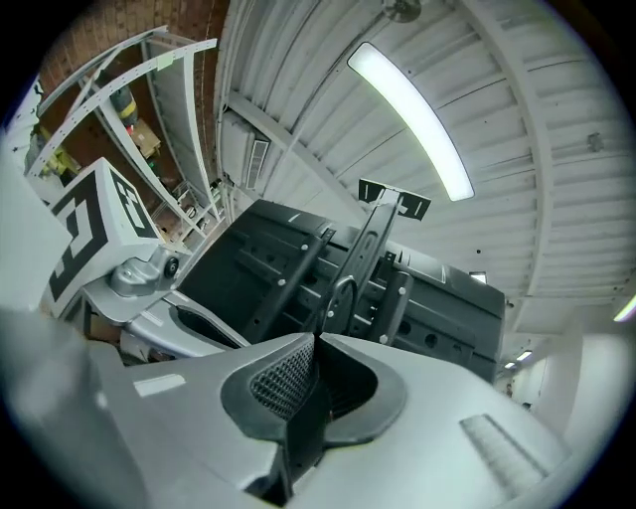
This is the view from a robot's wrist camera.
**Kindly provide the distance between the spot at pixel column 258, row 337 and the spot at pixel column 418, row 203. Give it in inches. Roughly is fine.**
Just about 23 inches.

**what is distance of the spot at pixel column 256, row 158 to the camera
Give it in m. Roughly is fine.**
Its depth is about 1.92 meters.

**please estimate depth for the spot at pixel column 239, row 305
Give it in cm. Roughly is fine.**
Close to 40 centimeters.

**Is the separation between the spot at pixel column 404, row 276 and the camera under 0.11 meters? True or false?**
false

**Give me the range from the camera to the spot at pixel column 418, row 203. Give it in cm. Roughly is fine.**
That's 44 centimeters.

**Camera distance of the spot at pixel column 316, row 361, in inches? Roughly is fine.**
Its depth is about 4 inches.

